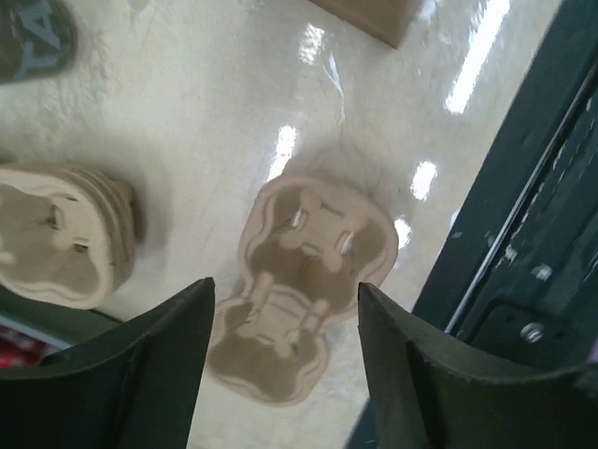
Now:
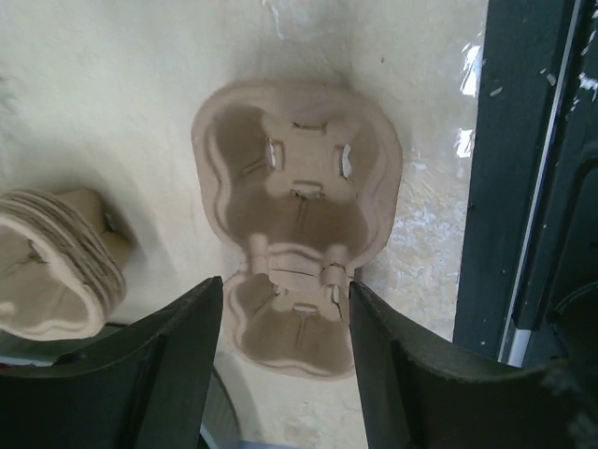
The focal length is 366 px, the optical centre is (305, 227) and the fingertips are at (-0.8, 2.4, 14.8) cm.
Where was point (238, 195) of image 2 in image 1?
[268, 240]
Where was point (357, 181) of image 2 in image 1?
[355, 261]
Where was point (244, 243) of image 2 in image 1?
[255, 277]
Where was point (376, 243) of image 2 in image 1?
[356, 311]
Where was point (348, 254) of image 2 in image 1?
[328, 310]
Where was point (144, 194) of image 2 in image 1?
[175, 205]
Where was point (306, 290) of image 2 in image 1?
[281, 326]
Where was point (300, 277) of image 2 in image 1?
[287, 315]
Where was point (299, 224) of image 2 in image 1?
[300, 275]
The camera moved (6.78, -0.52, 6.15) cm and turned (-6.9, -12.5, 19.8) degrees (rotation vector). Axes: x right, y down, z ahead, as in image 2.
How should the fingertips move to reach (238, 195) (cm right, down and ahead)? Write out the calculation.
Match in image 1: (268, 240)
Lens distortion: small
Without the rotation = (268, 240) rotated by (6.9, 12.5, -19.8) degrees = (346, 195)
Shift in x = 346 - 238 = 108 px
Pixels from centre = 346 - 305 = 41 px
Depth = (focal length * move right - pixels from centre * move ahead) / shift = (366 * 6.78 - 41 * 6.15) / 108 = (2481.48 - 252.15) / 108 = 2229.33 / 108 = 20.6 cm
Right of the camera = (x - centre x) * depth / focal length = (238 - 305) * 20.6 / 366 = -3.8 cm
Down from the camera = (y - centre y) * depth / focal length = (195 - 227) * 20.6 / 366 = -1.8 cm
Offset = (right, down, depth) - fingertips = (-3.8, -1.8, 20.6) - (-0.8, 2.4, 14.8) = (-3.0, -4.2, 5.8) cm
Between the fingers? no
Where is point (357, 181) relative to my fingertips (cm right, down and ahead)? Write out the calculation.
Match in image 1: (355, 261)
Lens distortion: small
Without the rotation = (355, 261) rotated by (6.9, 12.5, -19.8) degrees = (440, 184)
Shift in x = 440 - 357 = 83 px
Pixels from centre = 440 - 305 = 135 px
Depth = (focal length * move right - pixels from centre * move ahead) / shift = (366 * 6.78 - 135 * 6.15) / 83 = (2481.48 - 830.25) / 83 = 1651.23 / 83 = 19.9 cm
Right of the camera = (x - centre x) * depth / focal length = (357 - 305) * 19.9 / 366 = 2.8 cm
Down from the camera = (y - centre y) * depth / focal length = (181 - 227) * 19.9 / 366 = -2.5 cm
Offset = (right, down, depth) - fingertips = (2.8, -2.5, 19.9) - (-0.8, 2.4, 14.8) = (3.6, -4.9, 5.1) cm
Between the fingers? no
